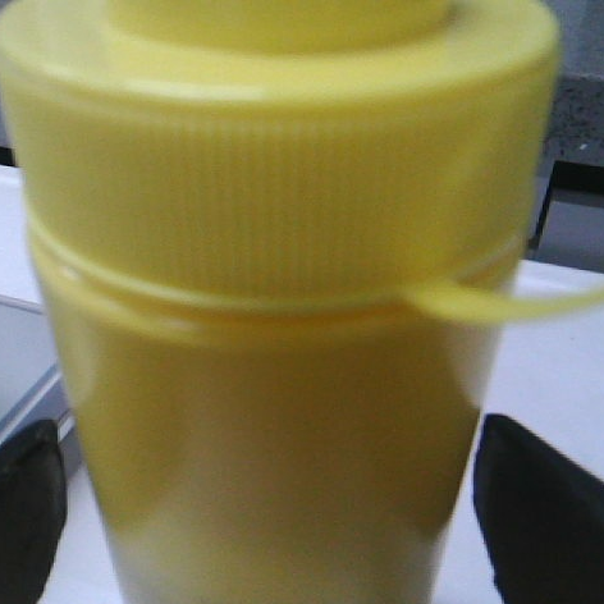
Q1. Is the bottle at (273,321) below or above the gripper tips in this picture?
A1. above

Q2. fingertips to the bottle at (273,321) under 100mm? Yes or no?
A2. yes

